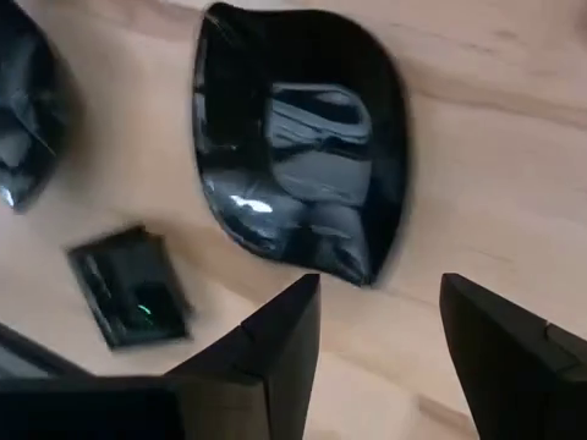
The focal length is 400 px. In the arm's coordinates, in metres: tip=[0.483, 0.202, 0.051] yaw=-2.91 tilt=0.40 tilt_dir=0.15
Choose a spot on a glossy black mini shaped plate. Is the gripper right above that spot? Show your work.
Glossy black mini shaped plate: at (301, 139)
Where the gripper would land: (425, 230)
Offset right in the picture ≈ -0.038 m
Offset up in the picture ≈ 0.036 m
Picture right, in the arm's axes = (cos(yaw), sin(yaw)) = (cos(-2.91), sin(-2.91)) = (-0.973, -0.230)
Picture up, in the arm's axes = (-sin(yaw), cos(yaw)) = (0.230, -0.973)
Move = offset right × picture right + offset up × picture up = -0.038 × (-0.973, -0.230) + 0.036 × (0.230, -0.973) = (0.045, -0.026) m
Goal = tip + move = (0.483, 0.202) + (0.045, -0.026) = (0.528, 0.176) m
Length of the move = √(0.045² + (-0.026)²) = 0.052 m
Lined up (within 0.02 m)? 0.052 ≥ 0.02, so no
